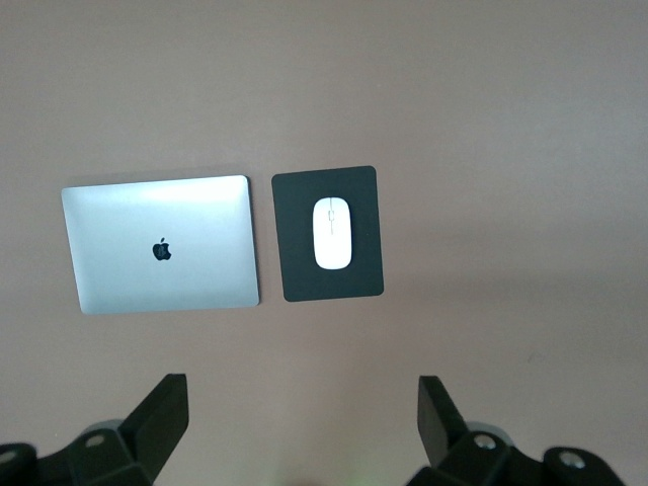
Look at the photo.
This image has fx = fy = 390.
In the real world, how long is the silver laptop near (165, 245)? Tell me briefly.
Somewhere around 303 mm.
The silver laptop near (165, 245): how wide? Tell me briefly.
Looks like 210 mm.
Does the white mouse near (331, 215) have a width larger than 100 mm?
no
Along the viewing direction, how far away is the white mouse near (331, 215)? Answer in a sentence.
The camera is 619 mm from the white mouse near (331, 215).
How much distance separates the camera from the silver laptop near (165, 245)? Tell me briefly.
Around 630 mm.
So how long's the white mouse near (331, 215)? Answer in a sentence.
It comes to about 113 mm.
